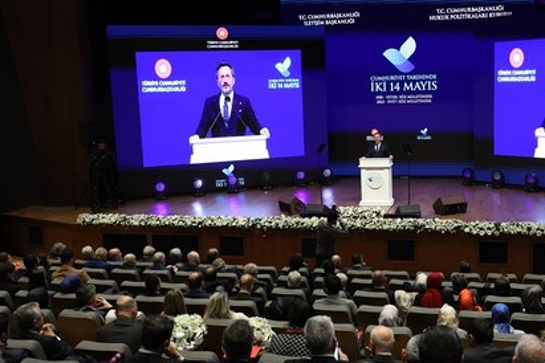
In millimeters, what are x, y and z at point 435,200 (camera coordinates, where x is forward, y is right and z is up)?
(12985, 3164, -374)

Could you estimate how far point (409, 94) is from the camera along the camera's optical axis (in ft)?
52.4

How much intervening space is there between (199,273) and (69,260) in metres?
2.65

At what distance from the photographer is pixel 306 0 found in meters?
15.9

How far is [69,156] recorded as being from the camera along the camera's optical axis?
14.3 m

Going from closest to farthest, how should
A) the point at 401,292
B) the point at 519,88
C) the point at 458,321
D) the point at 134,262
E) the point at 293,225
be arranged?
1. the point at 458,321
2. the point at 401,292
3. the point at 134,262
4. the point at 293,225
5. the point at 519,88

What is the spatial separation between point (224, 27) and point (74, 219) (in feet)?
17.4

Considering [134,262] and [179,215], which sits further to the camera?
[179,215]

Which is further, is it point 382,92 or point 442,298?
point 382,92

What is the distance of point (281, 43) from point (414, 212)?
6.21 m

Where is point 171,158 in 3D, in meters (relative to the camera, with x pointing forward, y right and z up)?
(15.17, -2.18, 0.50)

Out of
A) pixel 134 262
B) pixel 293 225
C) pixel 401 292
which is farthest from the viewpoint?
pixel 293 225

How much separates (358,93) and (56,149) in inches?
272

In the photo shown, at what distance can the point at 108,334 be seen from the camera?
490 cm

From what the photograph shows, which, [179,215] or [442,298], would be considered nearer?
[442,298]

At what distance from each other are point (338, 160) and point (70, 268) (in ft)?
30.7

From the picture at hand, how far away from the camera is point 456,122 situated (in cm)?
1570

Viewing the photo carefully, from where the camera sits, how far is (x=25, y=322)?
4855 millimetres

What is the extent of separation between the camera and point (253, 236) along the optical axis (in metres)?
11.3

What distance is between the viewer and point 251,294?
7.14 meters

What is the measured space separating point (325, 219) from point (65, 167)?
6.32 meters

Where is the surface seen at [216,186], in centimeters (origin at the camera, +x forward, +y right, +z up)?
(1547, -123, -11)

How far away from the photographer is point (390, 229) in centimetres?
1039
